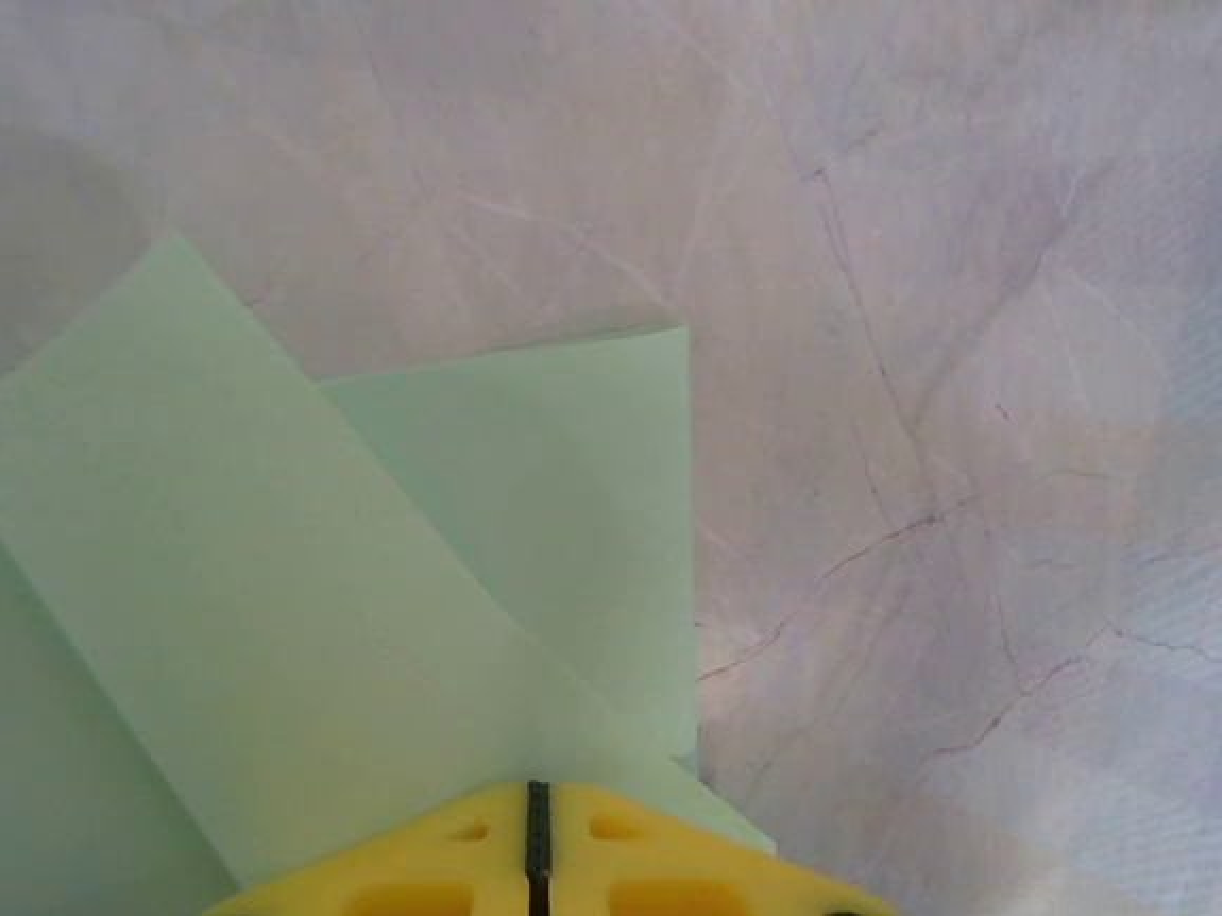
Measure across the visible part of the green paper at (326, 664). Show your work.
True span ≈ 3.2 cm
Edge pixels: (183, 804), (447, 548)
Span in the image = √((447 − 183)² + (804 − 548)²) = 368 px
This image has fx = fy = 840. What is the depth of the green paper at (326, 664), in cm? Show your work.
Distance = focal length × true span / span in the image = 840 × 3.2 / 368 = 7.3 cm
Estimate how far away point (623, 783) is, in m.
0.100
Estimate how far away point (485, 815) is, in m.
0.080
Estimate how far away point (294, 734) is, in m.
0.075
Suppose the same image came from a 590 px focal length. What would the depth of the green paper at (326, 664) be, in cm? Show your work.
Distance = focal length × true span / span in the image = 590 × 3.2 / 368 = 5.1 cm
